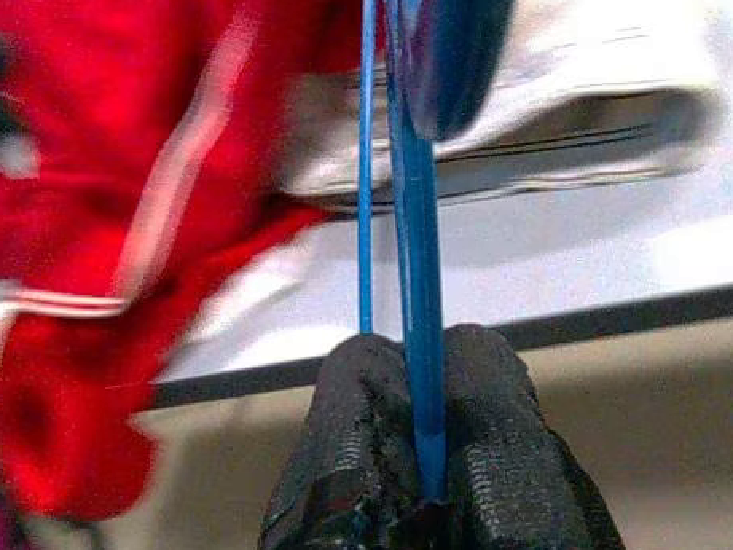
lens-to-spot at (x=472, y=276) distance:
10.1 inches
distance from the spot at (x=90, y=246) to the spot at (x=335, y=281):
4.6 inches
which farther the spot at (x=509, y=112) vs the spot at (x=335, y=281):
the spot at (x=335, y=281)
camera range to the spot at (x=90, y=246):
11.9 inches
